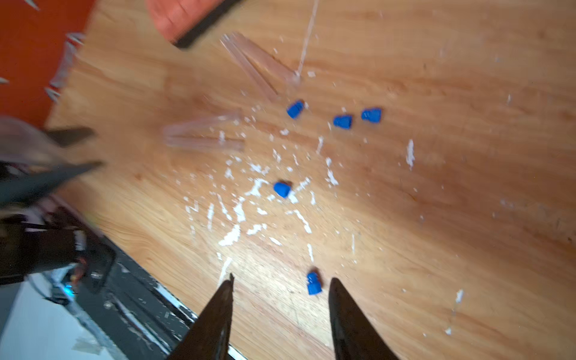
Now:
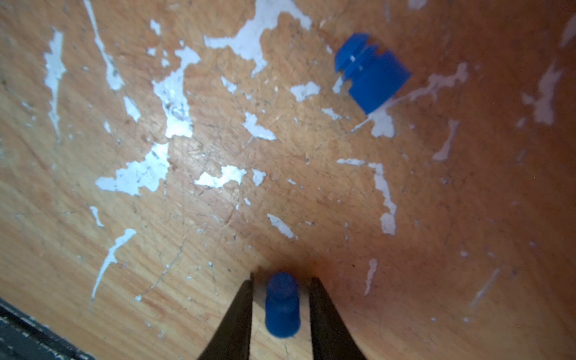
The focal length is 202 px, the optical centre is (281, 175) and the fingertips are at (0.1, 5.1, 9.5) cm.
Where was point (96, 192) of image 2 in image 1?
[219, 246]
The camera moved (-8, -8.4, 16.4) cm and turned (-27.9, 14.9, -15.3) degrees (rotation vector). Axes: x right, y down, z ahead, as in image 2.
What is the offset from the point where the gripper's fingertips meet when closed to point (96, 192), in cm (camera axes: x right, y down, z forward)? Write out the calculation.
Match in image 1: (219, 246)
Lens distortion: small, but non-square pixels can throw off triangulation
Depth by eye ~ 9.1 cm
Right of the camera = (x - centre x) * depth / focal length = (96 - 281) * 9.1 / 202 = -8.3 cm
Down from the camera = (y - centre y) * depth / focal length = (192 - 175) * 9.1 / 202 = 0.8 cm
Offset = (right, down, depth) - fingertips = (-8.3, 0.8, 9.1) - (0.1, 5.1, 9.5) = (-8.4, -4.3, -0.4) cm
Between the fingers? no
